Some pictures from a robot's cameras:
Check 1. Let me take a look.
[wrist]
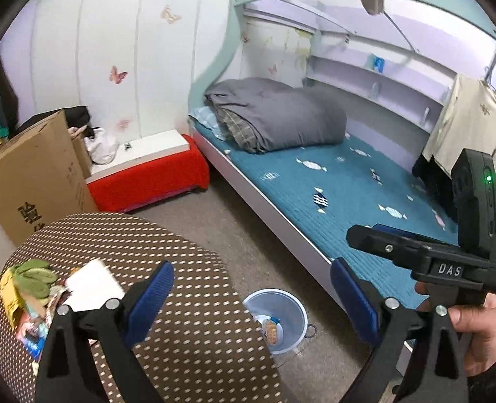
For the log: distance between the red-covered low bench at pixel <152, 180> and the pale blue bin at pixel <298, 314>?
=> 41.9 inches.
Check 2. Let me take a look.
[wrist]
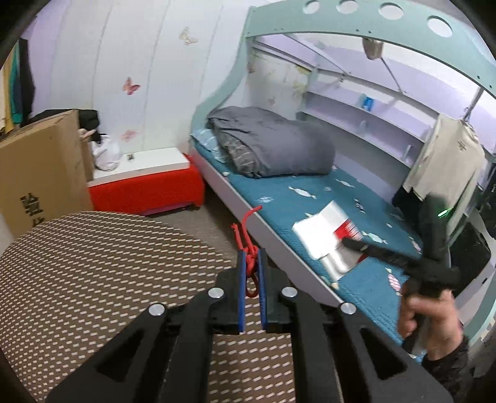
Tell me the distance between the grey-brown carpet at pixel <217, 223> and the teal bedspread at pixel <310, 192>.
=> 26.9 inches.
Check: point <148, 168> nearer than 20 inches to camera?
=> No.
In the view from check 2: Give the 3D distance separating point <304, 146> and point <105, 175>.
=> 50.2 inches.
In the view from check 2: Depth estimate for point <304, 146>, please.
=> 46.8 inches.
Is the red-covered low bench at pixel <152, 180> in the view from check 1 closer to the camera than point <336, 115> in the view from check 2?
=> Yes.
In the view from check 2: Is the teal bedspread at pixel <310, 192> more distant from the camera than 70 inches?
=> No.
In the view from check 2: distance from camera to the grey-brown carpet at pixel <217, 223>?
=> 53.9 inches.
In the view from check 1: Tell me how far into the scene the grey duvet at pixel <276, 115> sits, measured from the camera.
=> 39.5 inches.
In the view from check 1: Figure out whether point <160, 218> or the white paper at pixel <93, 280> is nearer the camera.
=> The white paper at pixel <93, 280>.
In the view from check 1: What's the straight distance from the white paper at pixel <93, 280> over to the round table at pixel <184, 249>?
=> 5.6 inches.
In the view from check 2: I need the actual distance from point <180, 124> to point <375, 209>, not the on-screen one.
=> 62.5 inches.
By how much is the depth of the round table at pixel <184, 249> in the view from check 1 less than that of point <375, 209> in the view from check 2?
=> 35.6 inches.
